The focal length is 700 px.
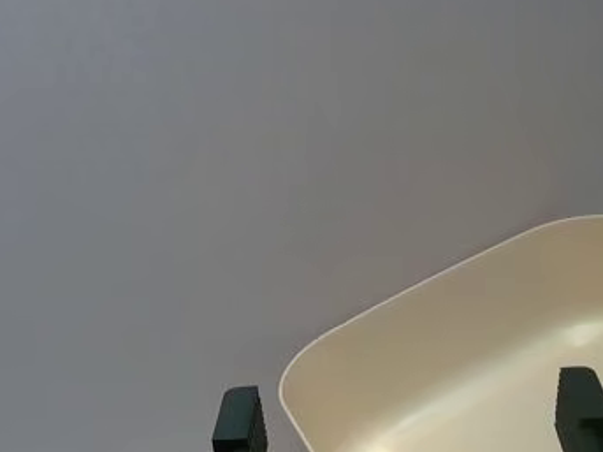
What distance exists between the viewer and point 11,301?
34.6 centimetres

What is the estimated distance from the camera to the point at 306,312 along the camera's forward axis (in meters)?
0.405

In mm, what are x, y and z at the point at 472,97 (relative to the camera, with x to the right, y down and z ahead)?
(103, -77, 414)

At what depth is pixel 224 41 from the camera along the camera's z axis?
1.167 feet

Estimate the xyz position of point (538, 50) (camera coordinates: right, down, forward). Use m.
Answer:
(0.148, -0.110, 0.424)

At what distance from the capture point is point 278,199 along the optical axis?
384 mm

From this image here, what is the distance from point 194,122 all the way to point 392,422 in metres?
0.211

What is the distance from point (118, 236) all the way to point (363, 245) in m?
0.137

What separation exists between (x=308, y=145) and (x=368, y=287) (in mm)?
95

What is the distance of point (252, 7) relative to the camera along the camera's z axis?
1.171 ft

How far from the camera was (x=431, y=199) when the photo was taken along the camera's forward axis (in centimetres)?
41.9

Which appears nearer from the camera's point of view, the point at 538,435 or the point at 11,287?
the point at 11,287

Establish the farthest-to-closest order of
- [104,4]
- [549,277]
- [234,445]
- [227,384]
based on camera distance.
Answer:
[549,277] → [227,384] → [104,4] → [234,445]

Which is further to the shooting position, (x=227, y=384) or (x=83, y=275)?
(x=227, y=384)

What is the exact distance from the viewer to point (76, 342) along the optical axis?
0.361 meters

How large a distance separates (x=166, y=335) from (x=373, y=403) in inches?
5.15

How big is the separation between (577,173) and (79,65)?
1.033 feet

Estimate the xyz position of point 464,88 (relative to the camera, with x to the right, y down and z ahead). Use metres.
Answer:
(0.098, -0.082, 0.410)

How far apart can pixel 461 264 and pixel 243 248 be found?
140 mm

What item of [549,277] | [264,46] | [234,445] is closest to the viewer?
[234,445]

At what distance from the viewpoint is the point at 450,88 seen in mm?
407

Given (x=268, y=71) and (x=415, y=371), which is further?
(x=415, y=371)

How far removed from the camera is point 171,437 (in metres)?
0.391
